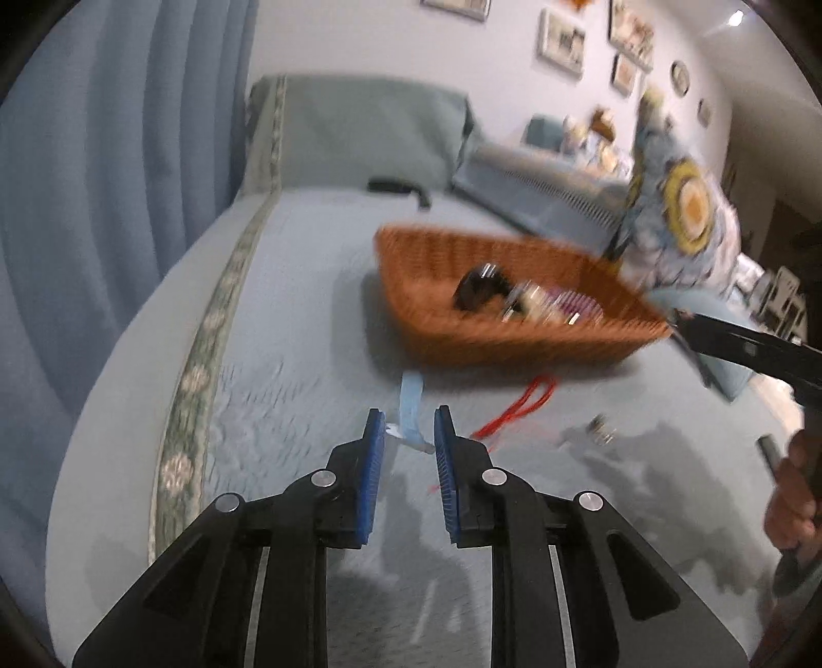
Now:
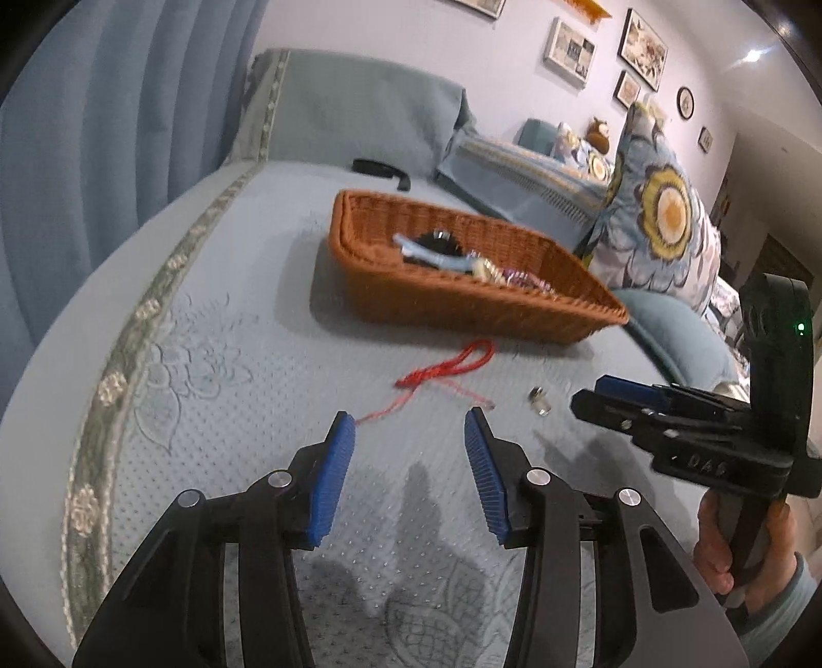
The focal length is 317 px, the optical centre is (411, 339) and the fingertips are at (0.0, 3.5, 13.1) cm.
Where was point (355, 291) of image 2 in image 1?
[416, 346]
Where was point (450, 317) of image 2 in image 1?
[508, 357]
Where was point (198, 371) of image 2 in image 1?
[269, 448]
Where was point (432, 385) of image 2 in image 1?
[501, 430]
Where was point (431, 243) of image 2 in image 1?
[478, 283]
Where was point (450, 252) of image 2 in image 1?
[497, 289]
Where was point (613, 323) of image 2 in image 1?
[656, 338]
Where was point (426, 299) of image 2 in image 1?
[486, 347]
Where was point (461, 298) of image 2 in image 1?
[520, 343]
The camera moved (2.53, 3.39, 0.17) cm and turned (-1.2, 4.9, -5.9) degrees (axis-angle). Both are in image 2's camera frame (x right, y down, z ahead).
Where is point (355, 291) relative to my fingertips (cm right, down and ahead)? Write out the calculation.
Match in image 1: (416, 346)
Lens distortion: small
Corrected for the turn = (416, 346) rotated by (1.2, -4.9, 5.9) degrees = (388, 338)
Shift in y = 338 - 291 = 47 px
Pixels from centre = 338 - 339 = -1 px
Depth = (focal length × move down - pixels from centre × move ahead) / shift = (317 × 3.39 - (-1) × 0.17) / 47 = (1074.63 - (-0.17)) / 47 = 1074.8 / 47 = 22.9 cm
Right of the camera ≈ -4.1 cm
Down from the camera ≈ -3.6 cm
Offset = (right, down, depth) - fingertips = (-4.1, -3.6, 22.9) - (0.0, 3.5, 13.1) = (-4.1, -7.1, 9.8) cm
Between the fingers? no
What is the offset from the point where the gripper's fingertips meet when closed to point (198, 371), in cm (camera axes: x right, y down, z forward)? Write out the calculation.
Match in image 1: (269, 448)
Lens distortion: too large to triangulate
Depth by eye ≈ 16.6 cm
Right of the camera ≈ -13.4 cm
Down from the camera ≈ 2.0 cm
Offset = (right, down, depth) - fingertips = (-13.4, 2.0, 16.6) - (0.0, 3.5, 13.1) = (-13.4, -1.5, 3.5) cm
Between the fingers? no
